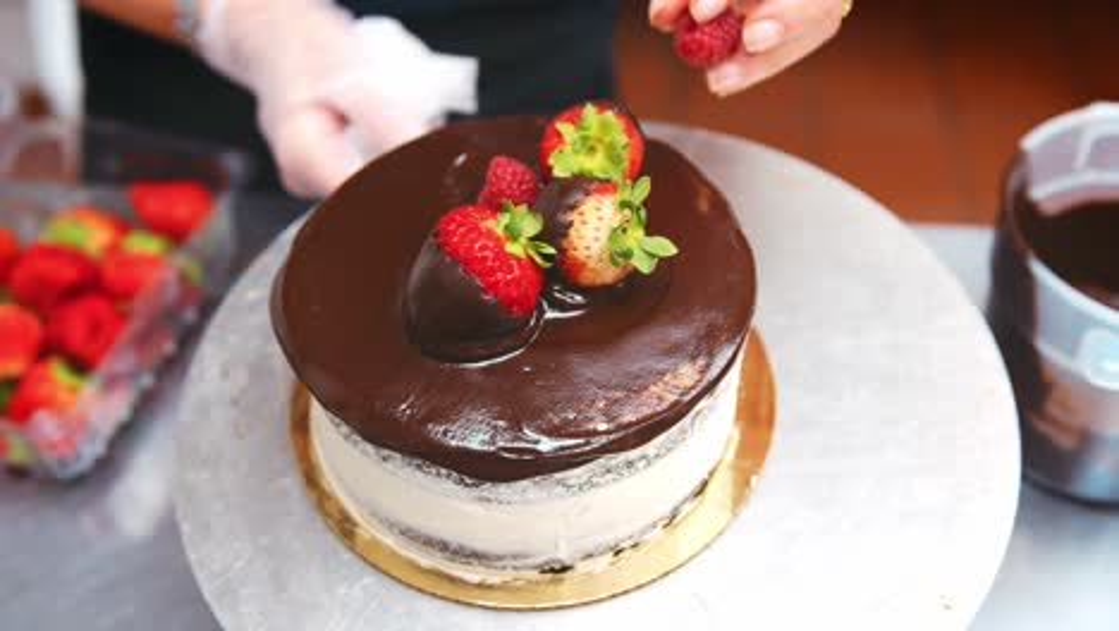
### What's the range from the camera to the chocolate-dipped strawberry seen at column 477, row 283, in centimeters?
63.3cm

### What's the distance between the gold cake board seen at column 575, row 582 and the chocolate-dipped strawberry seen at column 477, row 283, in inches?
4.5in

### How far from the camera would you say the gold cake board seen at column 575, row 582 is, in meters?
0.679m

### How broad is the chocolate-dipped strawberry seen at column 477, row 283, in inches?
1.7in

